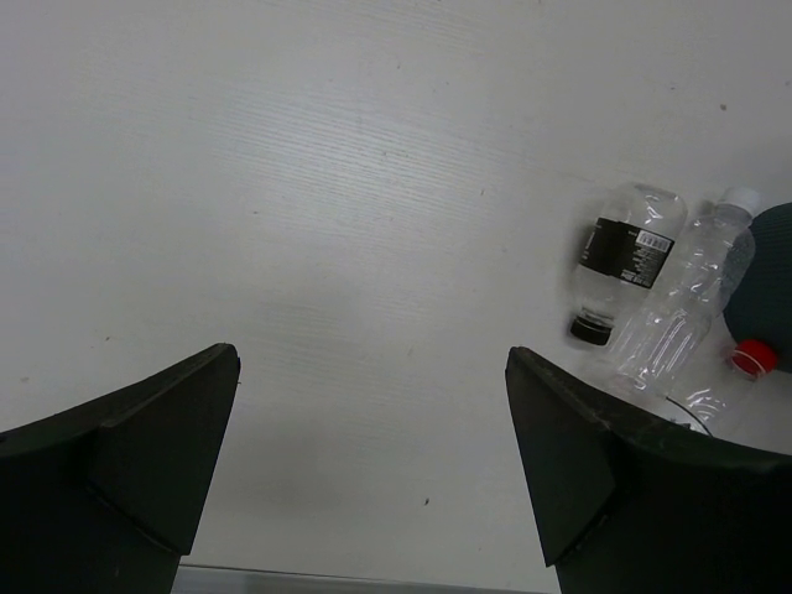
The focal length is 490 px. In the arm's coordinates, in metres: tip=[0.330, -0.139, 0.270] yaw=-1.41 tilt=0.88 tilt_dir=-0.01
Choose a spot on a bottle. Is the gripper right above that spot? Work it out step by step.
Bottle: at (639, 223)
Spot straight below the gripper: (319, 315)
Error right in the picture ≈ 0.242 m
Error up in the picture ≈ 0.074 m
Picture right, in the arm's axes = (cos(yaw), sin(yaw)) = (cos(-1.41), sin(-1.41)) = (0.160, -0.987)
Picture up, in the arm's axes = (-sin(yaw), cos(yaw)) = (0.987, 0.160)
Move = error right · picture right + error up · picture up = 0.242 · (0.160, -0.987) + 0.074 · (0.987, 0.160) = (0.112, -0.227) m
Goal = tip + move = (0.330, -0.139) + (0.112, -0.227) = (0.442, -0.366) m
Length of the move = √(0.112² + (-0.227)²) = 0.253 m
Lined up (within 0.02 m)? 0.253 ≥ 0.02, so no
